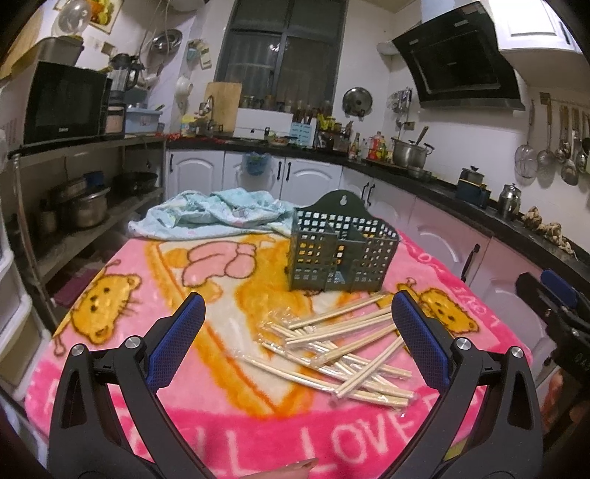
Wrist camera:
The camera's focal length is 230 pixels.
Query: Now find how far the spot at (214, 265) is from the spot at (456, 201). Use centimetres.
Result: 70.1
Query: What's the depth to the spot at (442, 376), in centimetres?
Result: 5.5
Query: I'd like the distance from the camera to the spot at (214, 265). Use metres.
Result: 0.400
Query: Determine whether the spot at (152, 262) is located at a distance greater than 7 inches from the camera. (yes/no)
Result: Yes.
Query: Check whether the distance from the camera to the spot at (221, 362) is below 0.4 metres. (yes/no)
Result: Yes.
